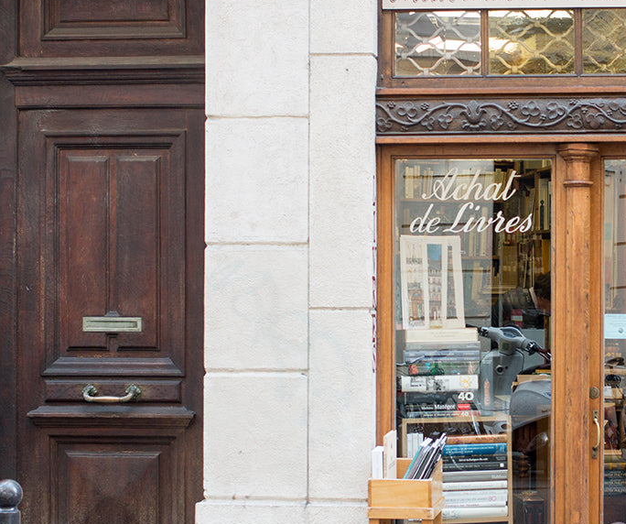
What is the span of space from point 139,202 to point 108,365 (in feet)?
3.17

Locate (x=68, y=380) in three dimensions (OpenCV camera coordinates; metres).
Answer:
(-1.42, 0.69, 5.44)

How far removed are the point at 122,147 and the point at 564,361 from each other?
2.81 metres

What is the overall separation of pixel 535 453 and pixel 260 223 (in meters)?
1.93

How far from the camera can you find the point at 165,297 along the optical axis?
17.7ft

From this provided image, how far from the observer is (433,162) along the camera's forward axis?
16.4 feet

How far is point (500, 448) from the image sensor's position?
499 cm

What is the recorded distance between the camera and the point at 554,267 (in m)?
4.88

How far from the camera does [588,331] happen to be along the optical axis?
4.86 metres

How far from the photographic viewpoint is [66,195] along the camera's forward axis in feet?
18.0

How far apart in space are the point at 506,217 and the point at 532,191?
0.19 meters

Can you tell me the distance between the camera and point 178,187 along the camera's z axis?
212 inches

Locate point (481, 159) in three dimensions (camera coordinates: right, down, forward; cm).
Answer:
(92, -55, 496)

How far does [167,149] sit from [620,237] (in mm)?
2619

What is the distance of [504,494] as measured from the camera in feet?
16.3

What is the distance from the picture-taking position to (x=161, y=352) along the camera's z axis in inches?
213

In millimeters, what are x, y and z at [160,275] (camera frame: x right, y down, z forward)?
(-884, 77, 5409)

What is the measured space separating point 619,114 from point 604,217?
56 centimetres
